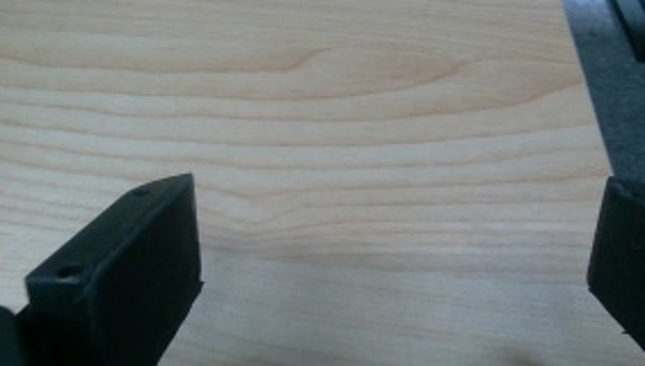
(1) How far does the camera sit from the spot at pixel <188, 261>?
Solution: 0.093 metres.
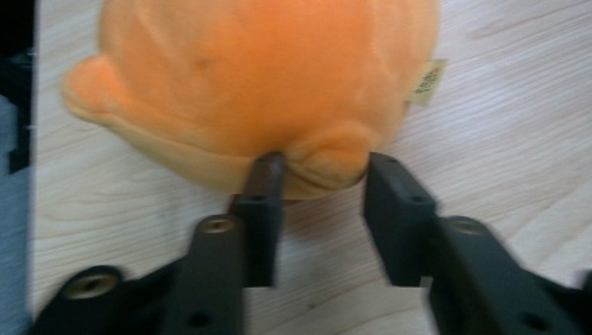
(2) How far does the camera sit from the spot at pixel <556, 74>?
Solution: 0.150 metres.
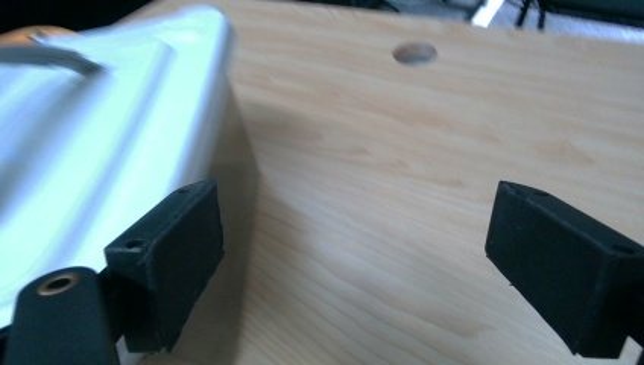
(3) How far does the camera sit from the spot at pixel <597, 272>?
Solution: 0.064 metres.
